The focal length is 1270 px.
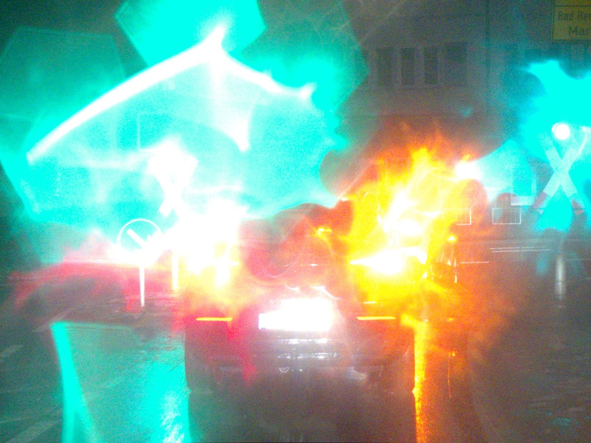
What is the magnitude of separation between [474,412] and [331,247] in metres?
1.55

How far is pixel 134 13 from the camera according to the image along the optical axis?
42425 mm

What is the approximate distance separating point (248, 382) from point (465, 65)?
32490 millimetres

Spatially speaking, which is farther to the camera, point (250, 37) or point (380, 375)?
point (250, 37)

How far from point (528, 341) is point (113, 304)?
22.1ft

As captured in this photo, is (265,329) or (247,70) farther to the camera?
(247,70)

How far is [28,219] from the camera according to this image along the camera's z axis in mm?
40368

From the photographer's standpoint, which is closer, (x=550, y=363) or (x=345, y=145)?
(x=550, y=363)

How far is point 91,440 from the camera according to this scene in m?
7.80

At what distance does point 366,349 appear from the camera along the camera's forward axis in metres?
9.11

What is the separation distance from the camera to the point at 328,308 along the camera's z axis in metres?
9.14

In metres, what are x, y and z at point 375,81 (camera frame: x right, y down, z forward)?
(2.62, -4.53, 41.25)

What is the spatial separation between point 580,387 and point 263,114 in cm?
3289

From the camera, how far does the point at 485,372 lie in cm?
1040

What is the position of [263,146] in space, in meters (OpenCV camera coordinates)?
(-1.02, -2.38, 40.26)

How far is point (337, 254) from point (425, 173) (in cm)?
3221

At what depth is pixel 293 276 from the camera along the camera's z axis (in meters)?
9.14

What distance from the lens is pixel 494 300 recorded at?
730 inches

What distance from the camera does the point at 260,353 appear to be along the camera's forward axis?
9.12 m

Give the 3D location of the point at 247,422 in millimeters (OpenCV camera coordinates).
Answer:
(-340, 1413, 8951)

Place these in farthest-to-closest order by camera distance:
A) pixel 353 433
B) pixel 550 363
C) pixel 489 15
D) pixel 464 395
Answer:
pixel 489 15 → pixel 550 363 → pixel 464 395 → pixel 353 433

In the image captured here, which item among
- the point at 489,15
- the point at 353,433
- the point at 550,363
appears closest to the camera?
the point at 353,433

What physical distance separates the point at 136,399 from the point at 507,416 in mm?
2790
